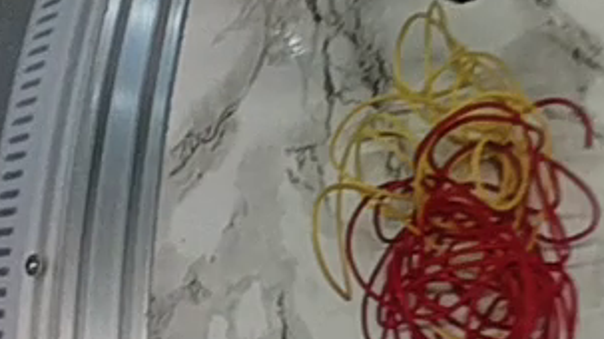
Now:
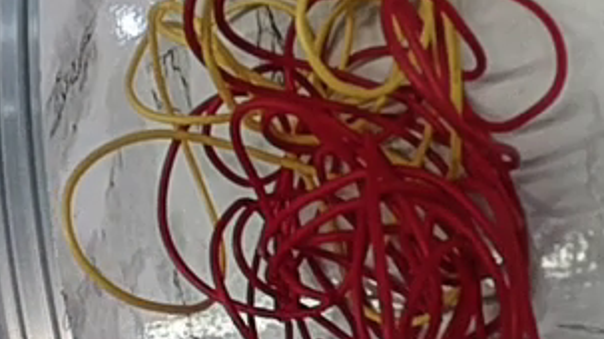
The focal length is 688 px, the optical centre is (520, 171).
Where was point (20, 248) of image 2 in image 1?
[105, 252]
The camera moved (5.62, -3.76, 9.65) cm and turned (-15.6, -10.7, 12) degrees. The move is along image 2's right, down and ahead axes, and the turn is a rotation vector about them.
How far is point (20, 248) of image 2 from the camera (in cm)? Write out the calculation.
In image 1: (105, 252)
Lens distortion: too large to triangulate
Depth by eye ≈ 20.9 cm
